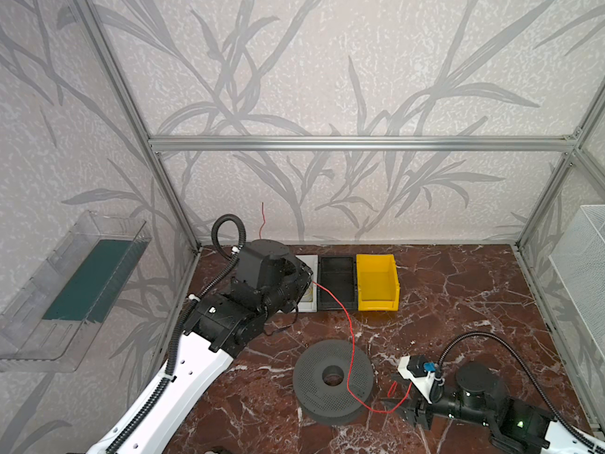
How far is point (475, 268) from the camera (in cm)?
117.5
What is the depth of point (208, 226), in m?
1.226
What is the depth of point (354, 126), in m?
0.957
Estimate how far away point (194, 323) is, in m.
0.457
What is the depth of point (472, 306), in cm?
107.0
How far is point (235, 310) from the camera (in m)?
0.464
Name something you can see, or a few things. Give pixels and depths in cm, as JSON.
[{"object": "yellow plastic bin", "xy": [376, 275], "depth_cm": 114.0}]
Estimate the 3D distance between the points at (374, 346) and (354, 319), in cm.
10.3
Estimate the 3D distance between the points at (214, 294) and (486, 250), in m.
1.024
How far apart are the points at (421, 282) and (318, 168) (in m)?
0.489
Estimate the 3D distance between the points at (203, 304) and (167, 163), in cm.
74.3
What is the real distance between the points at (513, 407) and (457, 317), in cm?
46.7
